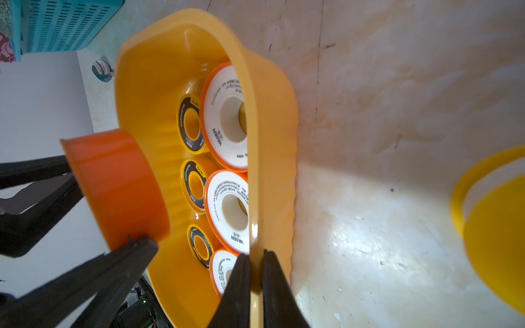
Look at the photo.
* **estimated depth of the orange-rimmed white-faced spool:** 89mm
* **max dimension of the orange-rimmed white-faced spool:** 55mm
